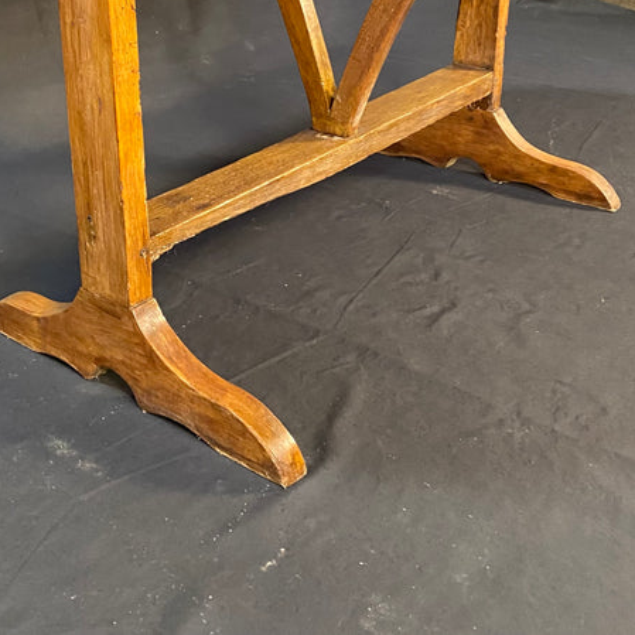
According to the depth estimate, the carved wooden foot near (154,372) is 2.03 m from the camera.
